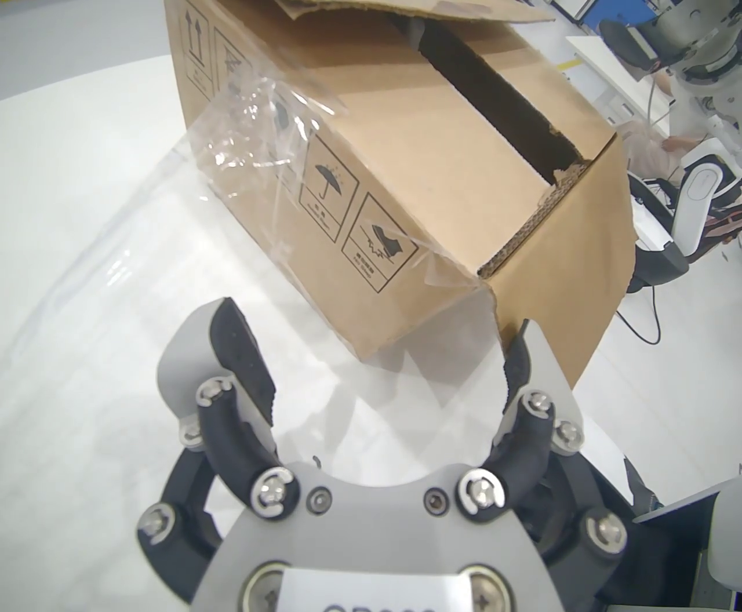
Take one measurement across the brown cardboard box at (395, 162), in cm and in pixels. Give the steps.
Physical span ≈ 19.3 cm
Edge pixels: (377, 348), (408, 45)
Span in the image = √((408 − 377)² + (348 − 45)²) = 305 px
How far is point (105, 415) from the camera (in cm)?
17.3
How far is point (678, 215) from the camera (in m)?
1.34
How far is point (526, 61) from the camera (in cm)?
23.4
